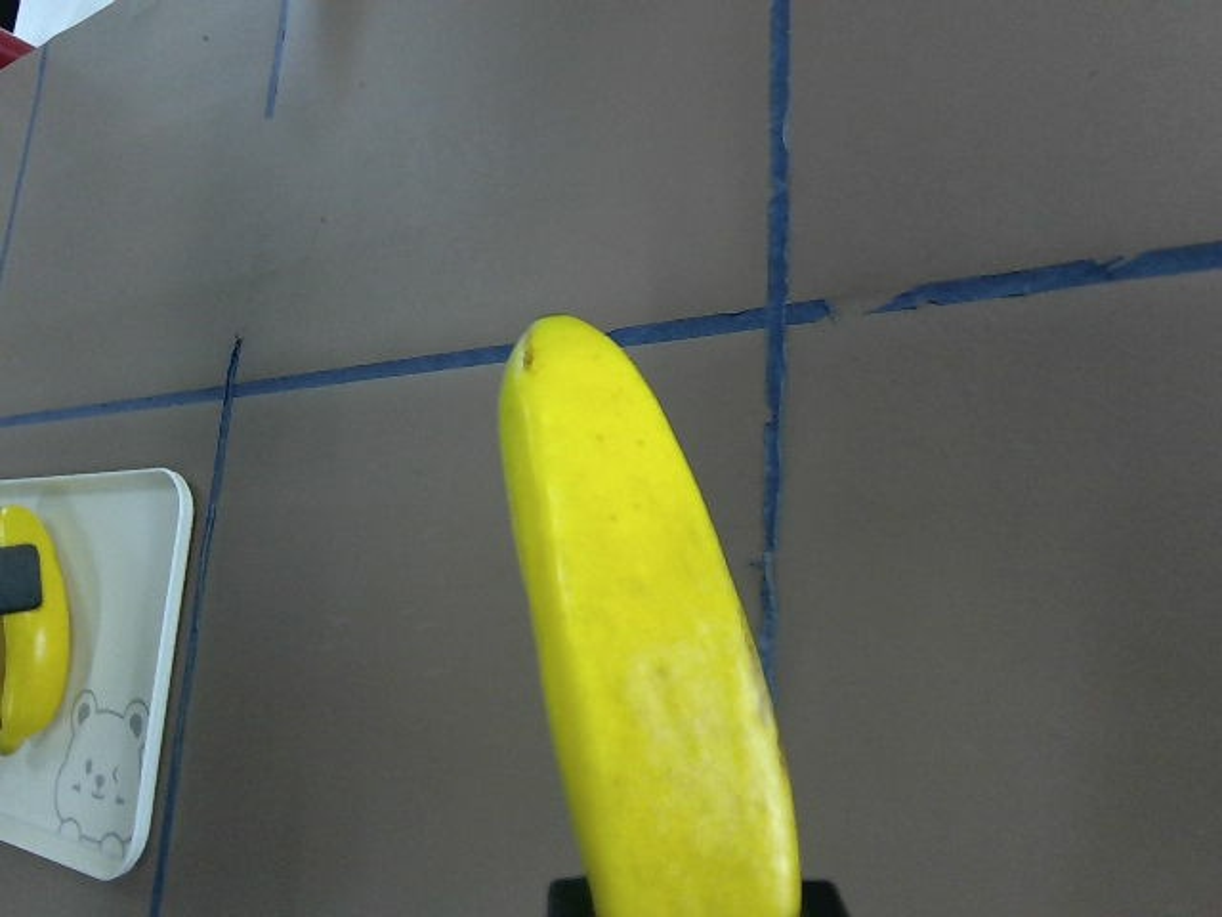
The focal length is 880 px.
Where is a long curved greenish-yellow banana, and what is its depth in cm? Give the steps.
Location: (659, 705)
Opposite edges: (536, 646), (738, 602)
Span in pixels = √((738 − 536)² + (646 − 602)²) = 207 px
Actual span ≈ 3.3 cm
Depth = focal length × actual span ÷ span in pixels = 880 × 3.3 ÷ 207 = 14.0 cm
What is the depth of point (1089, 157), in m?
0.335
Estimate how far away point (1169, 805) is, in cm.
28.5
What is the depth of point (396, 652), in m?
0.480
